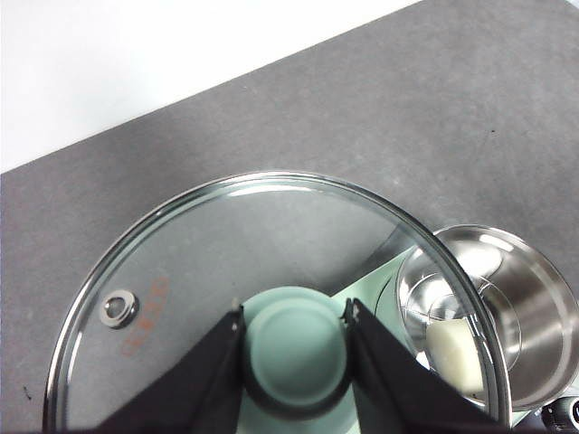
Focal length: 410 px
### In the actual world, the spot at (313, 28) is how far from the spot at (427, 168)? A rough figure will do. Don't use digits.
Two hundred ninety-three millimetres.

### What's the distance to the spot at (540, 14) from the camera position? A rough figure will do. Don't use digits.
Seven hundred fifty-nine millimetres.

### What's the range from the camera to the spot at (427, 168)? A rough figure will do. Don't use digits.
Five hundred eighty-one millimetres.

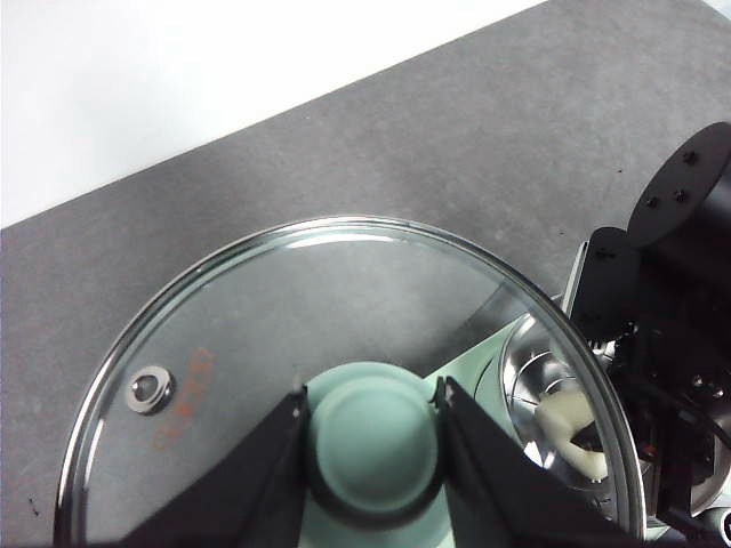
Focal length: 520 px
### In the actual world, the spot at (628, 291) is how far from the lid located at (252, 341)? A rough figure will do. Don't use digits.
One hundred seventy-eight millimetres.

### What's the distance to the spot at (250, 295) from the camera position? A rough figure will do. Don't use digits.
One hundred sixty-two millimetres.

### What's the range from the camera to the lid located at (252, 341)? A rough figure will do. Don't use digits.
One hundred sixty millimetres.

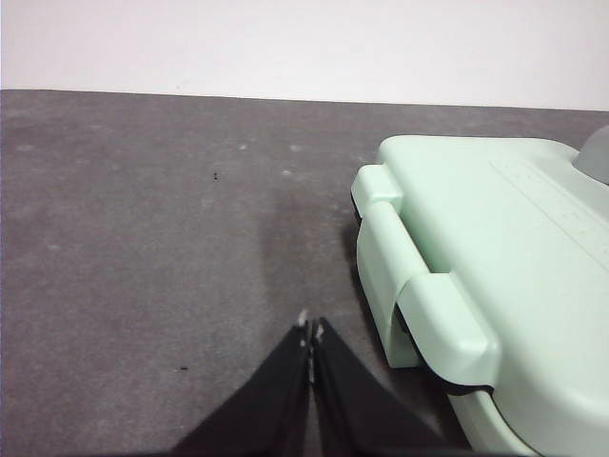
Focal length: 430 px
### In the actual world, the dark grey table located at (144, 239) is how far from the spot at (61, 33)? A rough figure will do. Don't use digits.
Four hundred twenty-seven millimetres.

### What's the distance to the spot at (43, 276) from the camera position? A rough figure will do. Don't use digits.
Three hundred four millimetres.

### What's the range from the camera to the dark grey table located at (144, 239)? A rough figure will do. Don't use digits.
Three hundred forty-nine millimetres.

